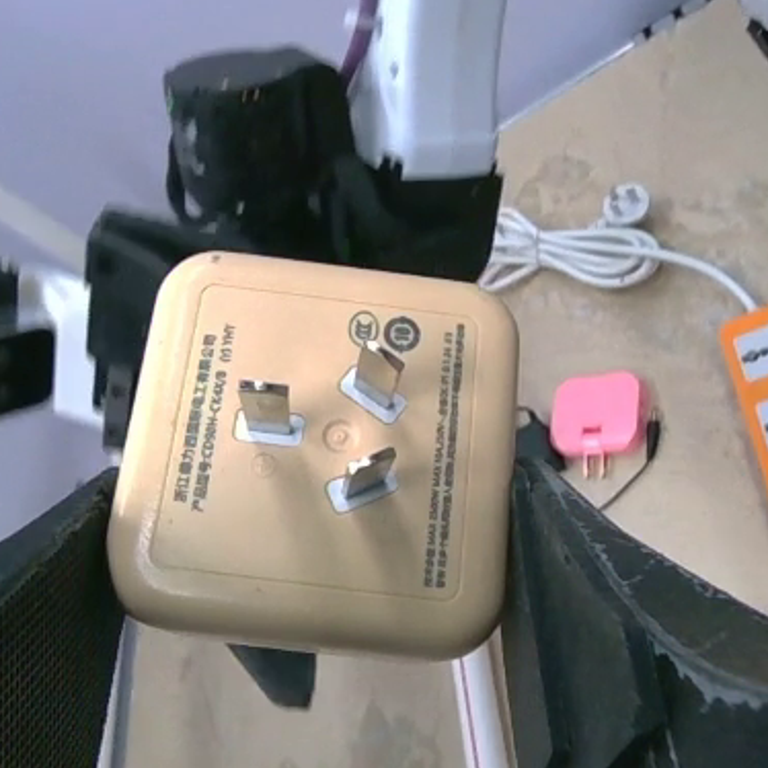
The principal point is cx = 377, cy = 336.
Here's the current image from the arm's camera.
**What is the position of the red square socket adapter in mm, measured from the camera along the axes x right, y down, z forward?**
152, 48, 612

